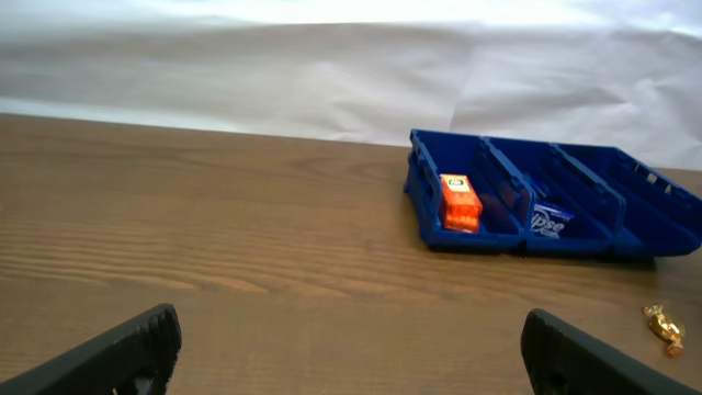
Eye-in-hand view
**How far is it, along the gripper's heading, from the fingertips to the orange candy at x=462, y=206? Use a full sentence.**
In the pointing direction, the distance still to close between the jaws and the orange candy at x=462, y=206 is 11.5 in.

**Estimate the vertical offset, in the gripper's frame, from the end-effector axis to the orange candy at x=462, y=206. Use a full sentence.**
The gripper's vertical error to the orange candy at x=462, y=206, expressed in its own frame, is 4.5 in down.

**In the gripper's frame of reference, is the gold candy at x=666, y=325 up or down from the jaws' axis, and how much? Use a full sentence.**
The up/down move of the end effector in its own frame that lines it up with the gold candy at x=666, y=325 is 6.7 in down.

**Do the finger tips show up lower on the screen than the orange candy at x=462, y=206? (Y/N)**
Y.

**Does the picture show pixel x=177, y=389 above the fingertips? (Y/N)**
N.

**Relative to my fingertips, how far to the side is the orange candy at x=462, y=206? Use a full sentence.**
The lateral offset of the orange candy at x=462, y=206 from the gripper fingertips is 4.5 in to the right.

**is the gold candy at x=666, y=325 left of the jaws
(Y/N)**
N

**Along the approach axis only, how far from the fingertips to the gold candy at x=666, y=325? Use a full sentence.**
Only counting the approach direction, the gold candy at x=666, y=325 is forward of the fingertip plane by 7.2 in.

